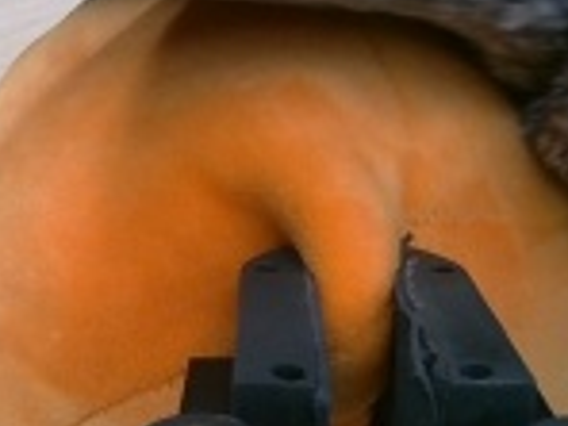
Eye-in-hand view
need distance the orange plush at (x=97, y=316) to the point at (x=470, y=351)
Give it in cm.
5.3 cm.
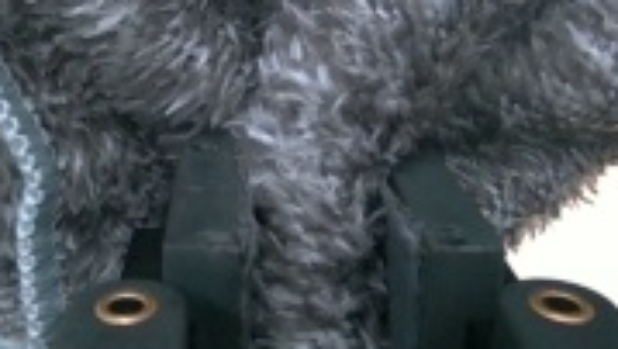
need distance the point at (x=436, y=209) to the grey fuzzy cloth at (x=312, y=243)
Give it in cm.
1.4 cm.
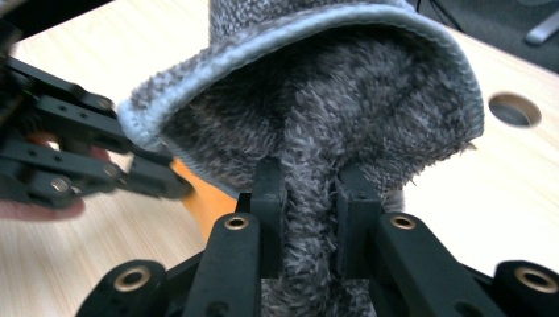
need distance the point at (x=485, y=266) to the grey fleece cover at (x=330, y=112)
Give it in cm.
22.4 cm.
